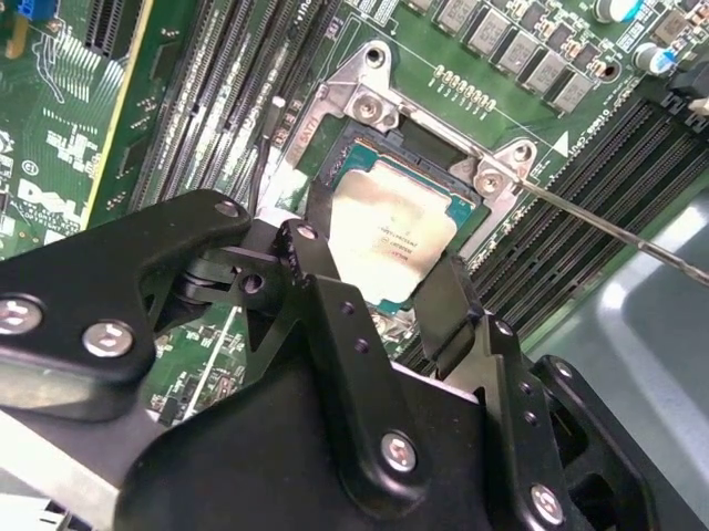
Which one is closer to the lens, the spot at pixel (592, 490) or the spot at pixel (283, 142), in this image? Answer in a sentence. In the depth comparison of the spot at pixel (592, 490) and the spot at pixel (283, 142), the closer one is the spot at pixel (592, 490).
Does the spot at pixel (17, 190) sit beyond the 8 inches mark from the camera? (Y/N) N
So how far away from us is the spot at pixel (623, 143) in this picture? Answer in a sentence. The spot at pixel (623, 143) sits 5.5 inches from the camera.
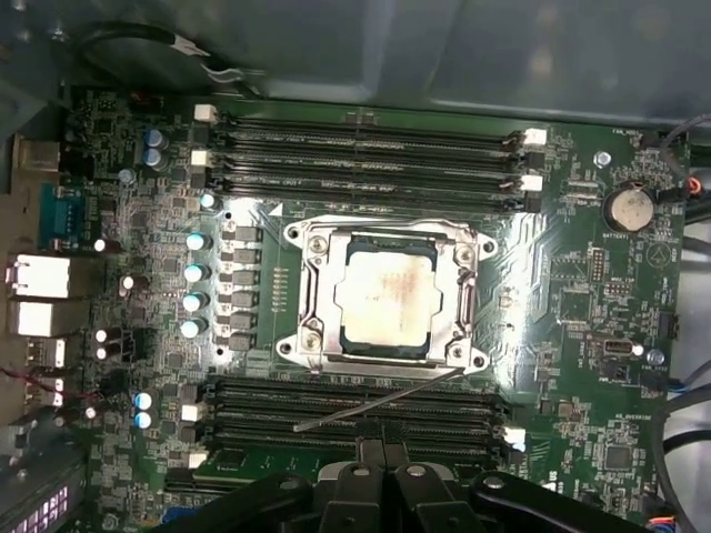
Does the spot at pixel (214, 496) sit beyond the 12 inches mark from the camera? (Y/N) N
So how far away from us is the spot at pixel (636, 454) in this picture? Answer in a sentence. The spot at pixel (636, 454) sits 8.7 inches from the camera.
